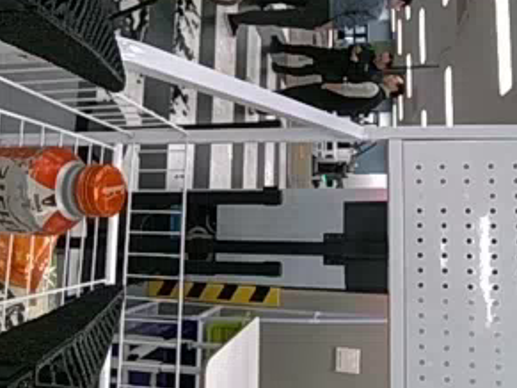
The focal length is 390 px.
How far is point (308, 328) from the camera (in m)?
2.07
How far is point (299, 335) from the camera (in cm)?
207.9
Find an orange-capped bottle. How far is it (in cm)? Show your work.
Location: (29, 191)
Edges: (40, 148), (40, 234)
Apparent size = 234 - 148 = 86 px
True size ≈ 6.2 cm
Distance = focal length * true size / apparent size = 390 * 6.2 / 86 = 28.1 cm
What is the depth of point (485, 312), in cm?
39.8
